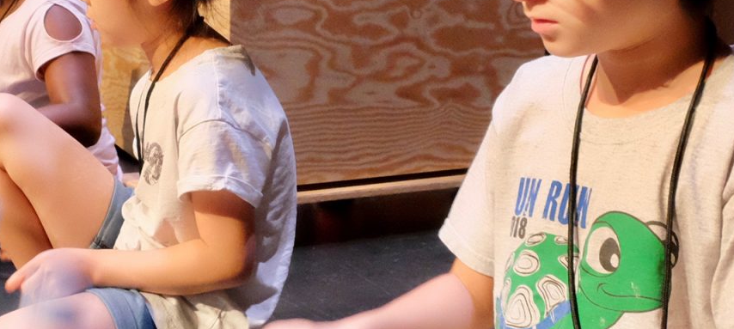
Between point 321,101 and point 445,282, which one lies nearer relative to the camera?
point 445,282

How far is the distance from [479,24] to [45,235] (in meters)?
1.89

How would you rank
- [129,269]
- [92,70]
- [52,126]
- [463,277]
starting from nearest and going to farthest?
[463,277]
[129,269]
[52,126]
[92,70]

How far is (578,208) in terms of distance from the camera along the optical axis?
4.68 ft

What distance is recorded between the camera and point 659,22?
1.35 meters

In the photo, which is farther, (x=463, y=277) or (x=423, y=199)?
(x=423, y=199)

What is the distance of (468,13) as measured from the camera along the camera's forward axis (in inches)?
161

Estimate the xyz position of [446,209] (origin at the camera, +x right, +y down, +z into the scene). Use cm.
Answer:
(27, 15, 437)

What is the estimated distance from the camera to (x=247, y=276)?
2.18 metres

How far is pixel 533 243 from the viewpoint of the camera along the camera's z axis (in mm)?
1467

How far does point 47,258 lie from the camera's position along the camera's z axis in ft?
6.74

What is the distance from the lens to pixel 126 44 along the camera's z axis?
7.58 feet

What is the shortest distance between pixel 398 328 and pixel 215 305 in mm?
879

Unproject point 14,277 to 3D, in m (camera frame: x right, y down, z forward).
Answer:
(-0.58, 0.19, 2.06)

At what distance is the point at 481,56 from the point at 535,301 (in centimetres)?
277

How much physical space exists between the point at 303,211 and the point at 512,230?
2539 mm

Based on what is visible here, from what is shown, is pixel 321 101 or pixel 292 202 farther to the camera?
pixel 321 101

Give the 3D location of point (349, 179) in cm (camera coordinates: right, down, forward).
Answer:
(-6, 5, 400)

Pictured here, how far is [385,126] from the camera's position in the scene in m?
4.03

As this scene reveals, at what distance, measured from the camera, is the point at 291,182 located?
2.30m

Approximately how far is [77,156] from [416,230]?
1.68 metres

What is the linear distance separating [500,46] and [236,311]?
215 centimetres

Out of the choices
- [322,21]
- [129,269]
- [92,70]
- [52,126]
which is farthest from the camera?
[322,21]
